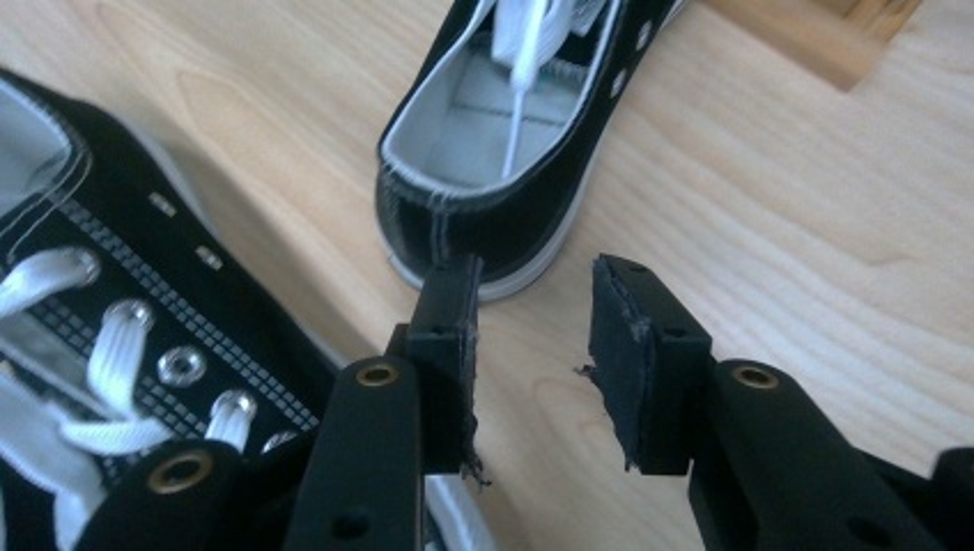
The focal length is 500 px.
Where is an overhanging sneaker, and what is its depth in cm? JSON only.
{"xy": [488, 143], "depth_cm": 19.5}
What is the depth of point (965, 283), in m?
0.186
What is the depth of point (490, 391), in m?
0.177
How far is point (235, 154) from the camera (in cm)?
20.7
